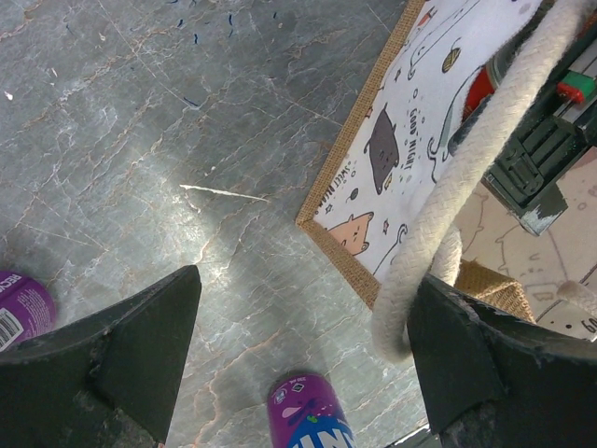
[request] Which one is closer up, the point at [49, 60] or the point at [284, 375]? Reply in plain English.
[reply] It looks like the point at [49, 60] is nearer.
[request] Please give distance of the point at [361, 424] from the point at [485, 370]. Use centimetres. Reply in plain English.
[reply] Looks like 33.2cm.
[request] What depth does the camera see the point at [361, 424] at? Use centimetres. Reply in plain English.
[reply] Estimated at 36.3cm.
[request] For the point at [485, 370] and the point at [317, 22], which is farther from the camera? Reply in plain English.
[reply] The point at [317, 22] sits farther back.
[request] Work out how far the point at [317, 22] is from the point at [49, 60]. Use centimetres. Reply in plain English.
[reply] It's about 18.4cm.
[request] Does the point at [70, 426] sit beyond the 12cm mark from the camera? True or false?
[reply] false
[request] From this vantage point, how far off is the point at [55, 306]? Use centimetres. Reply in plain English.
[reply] Roughly 27.6cm.
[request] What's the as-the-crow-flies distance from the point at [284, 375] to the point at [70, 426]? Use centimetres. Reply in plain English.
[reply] roughly 28.2cm
